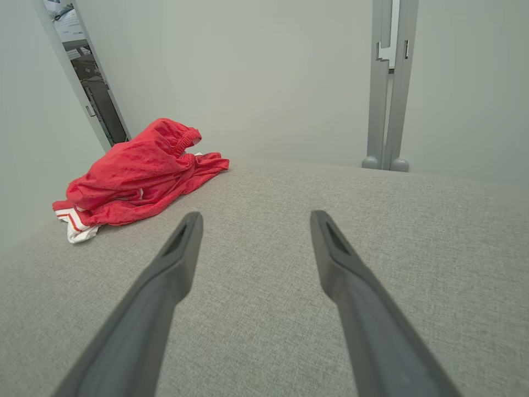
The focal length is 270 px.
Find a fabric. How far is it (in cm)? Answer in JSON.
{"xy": [478, 251], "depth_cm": 23.5}
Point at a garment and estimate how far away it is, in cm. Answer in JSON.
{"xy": [147, 171], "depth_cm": 37.8}
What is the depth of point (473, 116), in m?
0.533
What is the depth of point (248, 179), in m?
0.433
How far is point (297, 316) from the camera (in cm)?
21.7
